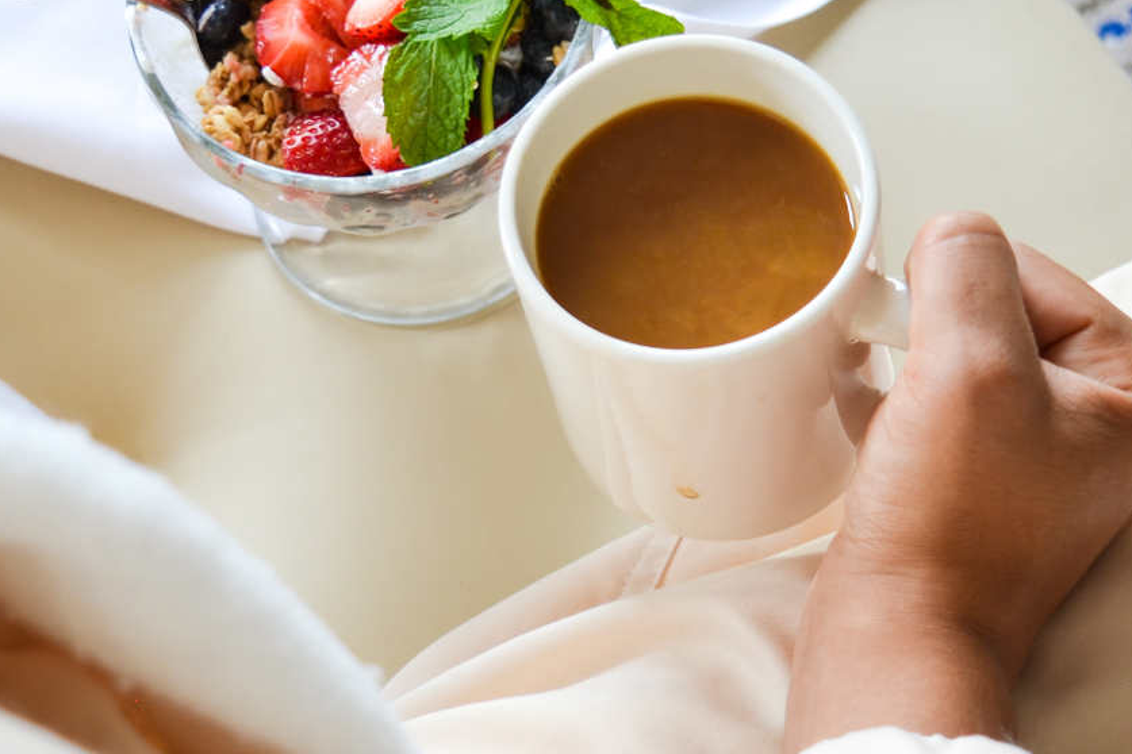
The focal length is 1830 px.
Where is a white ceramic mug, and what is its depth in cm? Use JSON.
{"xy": [728, 392], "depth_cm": 34.9}
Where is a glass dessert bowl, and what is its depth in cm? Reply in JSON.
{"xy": [256, 107], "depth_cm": 44.4}
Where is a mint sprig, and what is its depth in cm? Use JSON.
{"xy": [497, 3], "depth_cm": 41.6}
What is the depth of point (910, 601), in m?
0.368
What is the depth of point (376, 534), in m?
0.444
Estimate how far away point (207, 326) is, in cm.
46.9
